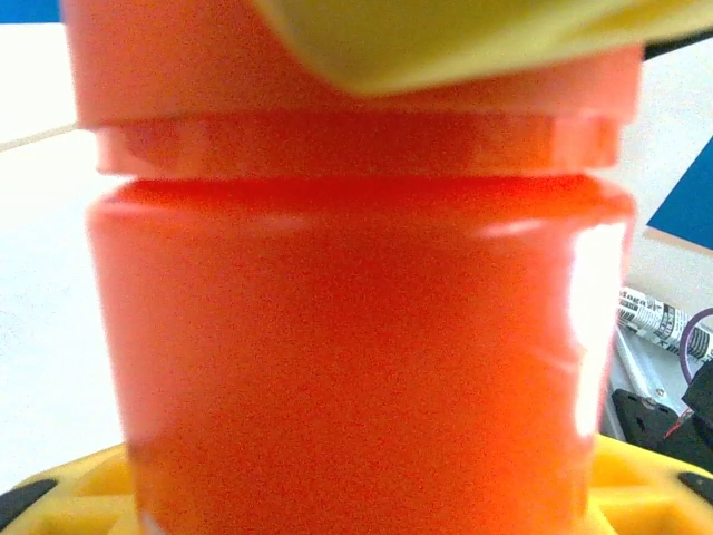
Input: point column 662, row 448 vs the bottle at pixel column 357, row 336, which is further away
Output: point column 662, row 448
Input: For this image, determine the depth of point column 658, row 183. Measure in m. Leave out the unit.
Output: 0.557
Input: How far is point column 674, row 418 from where the picture was taken, in m? Leave out the unit.
Output: 0.450
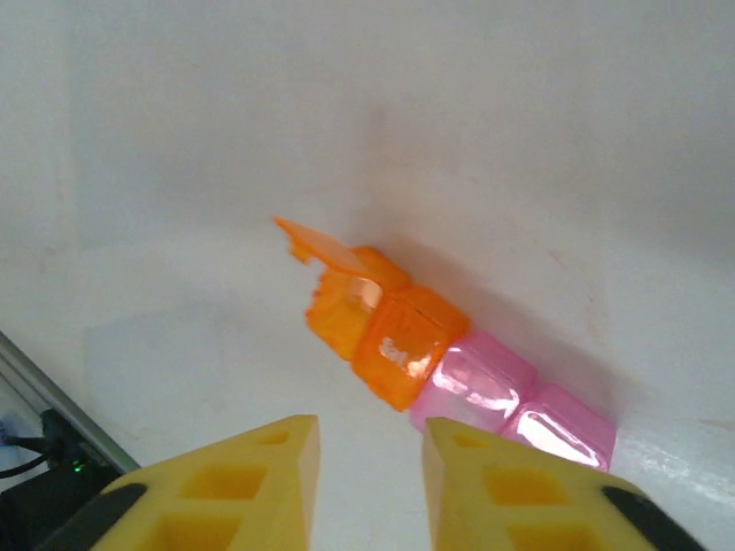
Input: the lid at pixel column 319, row 243 vs point column 338, row 321, which is further away
Output: point column 338, row 321
Input: For this image, determine the depth of the containers at pixel column 442, row 357. Measure in m. Leave out the unit.
Output: 0.151
Input: How far is point column 400, row 285 from where the picture was taken, in m? Leave out the unit.
Output: 0.168
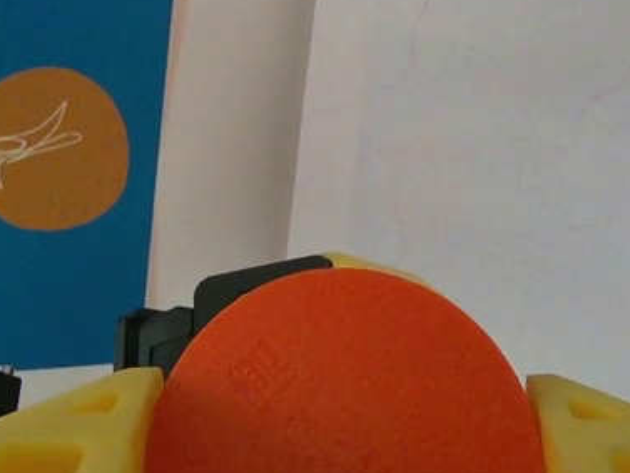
Input: the cap at pixel column 350, row 443 vs point column 201, row 87, which is further away
Output: point column 201, row 87
Input: For this image, determine the depth of point column 274, row 346. Measure in m. Leave out the unit.
Output: 0.084
Input: How far is point column 423, row 460 from where the picture was taken, in m? Leave out the unit.
Output: 0.078
